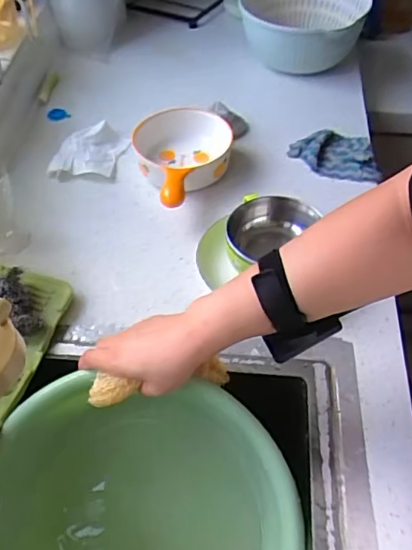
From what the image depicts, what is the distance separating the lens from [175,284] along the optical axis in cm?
67.7

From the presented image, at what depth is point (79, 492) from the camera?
24.74 inches

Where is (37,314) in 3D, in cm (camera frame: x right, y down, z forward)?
(-19.7, 4.7, 61.0)

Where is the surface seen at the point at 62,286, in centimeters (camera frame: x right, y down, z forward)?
(-17.6, 1.5, 64.5)

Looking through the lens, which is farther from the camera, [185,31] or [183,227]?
[185,31]

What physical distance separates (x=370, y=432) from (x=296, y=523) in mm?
119

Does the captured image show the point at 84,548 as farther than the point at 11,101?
No

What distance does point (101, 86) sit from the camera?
1013 millimetres

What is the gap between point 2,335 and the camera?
0.253 metres

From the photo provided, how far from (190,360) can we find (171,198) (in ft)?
0.965

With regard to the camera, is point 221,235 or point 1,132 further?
point 1,132

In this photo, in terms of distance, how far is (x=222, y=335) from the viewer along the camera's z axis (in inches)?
17.75

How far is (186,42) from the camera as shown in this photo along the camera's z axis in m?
1.118

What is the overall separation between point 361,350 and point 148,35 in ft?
2.667

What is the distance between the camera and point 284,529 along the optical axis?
51.7 cm

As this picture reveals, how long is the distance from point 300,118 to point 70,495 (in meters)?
0.719

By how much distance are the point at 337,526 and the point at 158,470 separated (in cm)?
25.5

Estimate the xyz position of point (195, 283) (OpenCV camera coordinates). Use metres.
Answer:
(-0.014, 0.012, 0.674)

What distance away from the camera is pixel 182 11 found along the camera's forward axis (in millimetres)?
1148

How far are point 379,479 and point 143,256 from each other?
396mm

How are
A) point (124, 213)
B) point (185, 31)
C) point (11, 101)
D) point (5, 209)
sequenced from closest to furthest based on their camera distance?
point (5, 209) → point (124, 213) → point (11, 101) → point (185, 31)

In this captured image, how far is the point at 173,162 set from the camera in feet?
2.726

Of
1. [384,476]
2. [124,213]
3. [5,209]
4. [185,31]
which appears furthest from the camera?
[185,31]
